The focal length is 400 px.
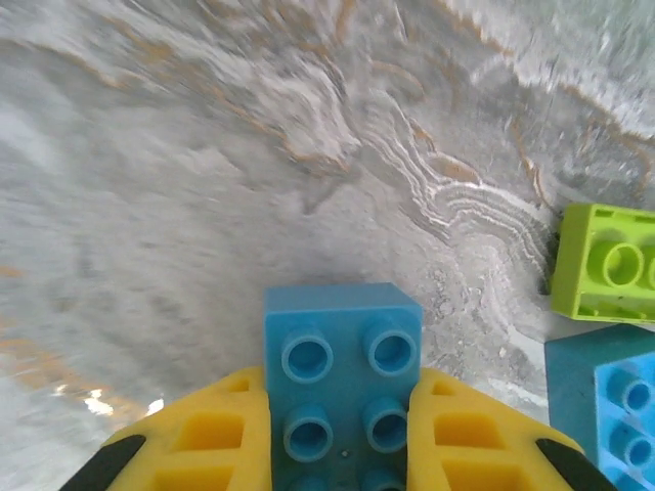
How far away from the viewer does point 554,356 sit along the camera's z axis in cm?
12.1

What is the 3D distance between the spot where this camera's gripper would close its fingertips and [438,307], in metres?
0.041

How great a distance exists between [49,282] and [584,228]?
13.7cm

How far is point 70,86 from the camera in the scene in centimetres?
9.1

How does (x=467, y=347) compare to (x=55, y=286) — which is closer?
(x=55, y=286)

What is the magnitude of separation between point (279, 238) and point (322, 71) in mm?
44

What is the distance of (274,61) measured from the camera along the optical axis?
9.9 cm

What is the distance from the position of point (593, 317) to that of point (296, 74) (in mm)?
102

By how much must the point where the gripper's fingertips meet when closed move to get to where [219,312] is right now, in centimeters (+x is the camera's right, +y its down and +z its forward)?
(-3.0, -1.8, 1.0)

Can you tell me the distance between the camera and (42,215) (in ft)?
0.305

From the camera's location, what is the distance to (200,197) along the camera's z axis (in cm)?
9.9

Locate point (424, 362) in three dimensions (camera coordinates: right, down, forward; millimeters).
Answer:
(27, 34, 116)

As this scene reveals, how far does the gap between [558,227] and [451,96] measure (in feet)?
0.168

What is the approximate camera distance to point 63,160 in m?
0.093

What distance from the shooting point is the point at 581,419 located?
112mm

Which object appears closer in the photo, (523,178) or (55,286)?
(55,286)

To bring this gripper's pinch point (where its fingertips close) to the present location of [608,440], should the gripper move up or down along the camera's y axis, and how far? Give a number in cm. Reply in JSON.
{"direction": "down", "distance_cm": 1.8}

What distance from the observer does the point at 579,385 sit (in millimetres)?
112

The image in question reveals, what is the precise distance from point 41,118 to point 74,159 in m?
0.011

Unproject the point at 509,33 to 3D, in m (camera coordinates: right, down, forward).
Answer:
(0.049, -0.059, 0.110)

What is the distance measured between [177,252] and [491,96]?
0.309 feet

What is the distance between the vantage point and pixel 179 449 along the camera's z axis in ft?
0.200

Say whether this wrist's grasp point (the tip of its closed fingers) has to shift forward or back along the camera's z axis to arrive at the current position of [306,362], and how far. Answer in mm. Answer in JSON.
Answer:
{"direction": "back", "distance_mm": 17}

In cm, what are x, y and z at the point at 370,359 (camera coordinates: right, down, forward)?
(0.7, 2.1, 7.4)

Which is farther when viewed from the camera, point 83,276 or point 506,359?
point 506,359
